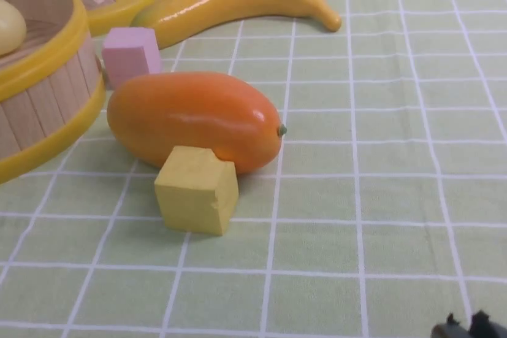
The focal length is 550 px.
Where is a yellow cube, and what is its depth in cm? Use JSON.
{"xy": [197, 198], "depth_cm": 30.3}
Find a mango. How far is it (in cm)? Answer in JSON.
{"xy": [195, 119], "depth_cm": 32.1}
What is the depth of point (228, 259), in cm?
30.8
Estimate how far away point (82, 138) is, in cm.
40.5
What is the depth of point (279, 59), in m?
0.47
